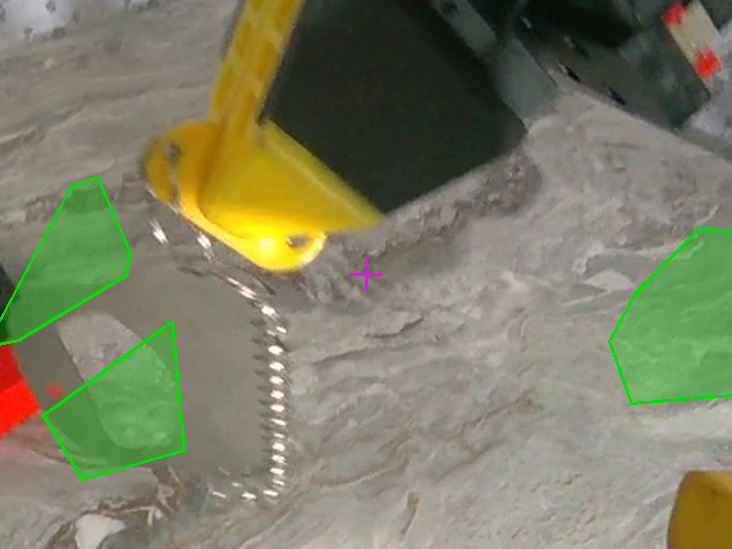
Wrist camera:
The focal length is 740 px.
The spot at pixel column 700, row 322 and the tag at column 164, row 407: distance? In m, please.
Close to 0.346 metres.
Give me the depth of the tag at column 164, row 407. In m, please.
Somewhere near 0.384 metres.
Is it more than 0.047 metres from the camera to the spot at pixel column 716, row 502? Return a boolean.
true
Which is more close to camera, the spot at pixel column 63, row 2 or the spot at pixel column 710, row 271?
The spot at pixel column 710, row 271 sits closer.
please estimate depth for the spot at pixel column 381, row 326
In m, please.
0.453 metres, roughly.
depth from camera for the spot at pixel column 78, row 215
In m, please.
The depth is 0.478 metres.
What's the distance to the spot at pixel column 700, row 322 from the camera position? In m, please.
About 0.504 metres.
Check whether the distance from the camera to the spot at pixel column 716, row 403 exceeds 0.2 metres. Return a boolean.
true
